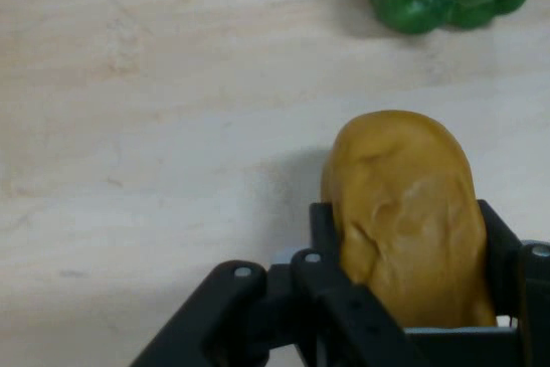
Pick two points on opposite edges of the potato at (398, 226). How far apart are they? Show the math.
Actual size ≈ 4.0 cm
Edges: (339, 242), (479, 206)
Size in the image = √((479 - 339)² + (242 - 206)²) = 145 px
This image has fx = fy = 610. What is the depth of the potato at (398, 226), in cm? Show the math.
Depth = focal length × actual size / size in the image = 610 × 4.0 / 145 = 16.8 cm
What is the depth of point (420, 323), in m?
0.15
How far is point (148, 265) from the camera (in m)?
0.23
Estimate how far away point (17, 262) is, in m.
0.22
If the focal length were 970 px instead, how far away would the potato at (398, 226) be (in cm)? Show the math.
Depth = focal length × actual size / size in the image = 970 × 4.0 / 145 = 26.8 cm
